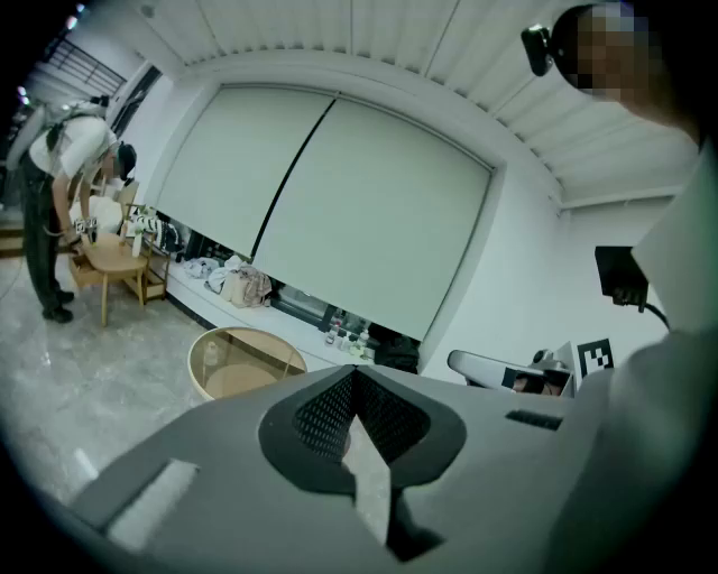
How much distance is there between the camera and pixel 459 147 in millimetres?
1265

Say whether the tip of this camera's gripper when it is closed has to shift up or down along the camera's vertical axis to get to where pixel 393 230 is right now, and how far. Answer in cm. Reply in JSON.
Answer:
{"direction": "up", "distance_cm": 51.7}

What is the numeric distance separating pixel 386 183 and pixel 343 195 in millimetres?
384

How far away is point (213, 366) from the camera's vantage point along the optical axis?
23.30 inches

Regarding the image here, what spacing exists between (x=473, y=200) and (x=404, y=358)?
160.7cm

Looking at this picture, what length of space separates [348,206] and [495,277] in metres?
1.42

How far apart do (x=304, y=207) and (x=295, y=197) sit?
126mm

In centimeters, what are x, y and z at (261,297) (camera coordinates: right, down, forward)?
(-87.7, 11.4, 140.1)

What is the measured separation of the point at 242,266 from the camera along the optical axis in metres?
1.29

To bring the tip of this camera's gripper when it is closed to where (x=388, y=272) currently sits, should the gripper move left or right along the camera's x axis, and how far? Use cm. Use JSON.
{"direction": "right", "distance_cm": 24.2}

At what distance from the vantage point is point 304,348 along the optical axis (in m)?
1.24

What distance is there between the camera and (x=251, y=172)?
1238 mm

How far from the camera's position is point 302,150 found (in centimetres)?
124.8

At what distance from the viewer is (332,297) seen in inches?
56.56

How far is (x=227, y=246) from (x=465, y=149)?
2.51m

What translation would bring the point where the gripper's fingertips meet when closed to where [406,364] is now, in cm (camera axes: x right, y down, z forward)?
(36.5, 58.0, 112.9)

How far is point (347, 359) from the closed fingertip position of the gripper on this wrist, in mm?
1312

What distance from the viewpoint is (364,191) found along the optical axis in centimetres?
132.3

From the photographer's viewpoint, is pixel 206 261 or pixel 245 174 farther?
pixel 206 261

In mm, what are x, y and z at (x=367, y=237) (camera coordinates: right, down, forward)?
(67, -400, 1379)

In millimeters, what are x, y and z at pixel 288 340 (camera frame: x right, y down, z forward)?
(-545, 428, 1219)

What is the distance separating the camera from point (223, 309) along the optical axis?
1.20 m

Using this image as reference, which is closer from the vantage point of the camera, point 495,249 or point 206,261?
point 495,249

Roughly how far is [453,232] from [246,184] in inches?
77.33
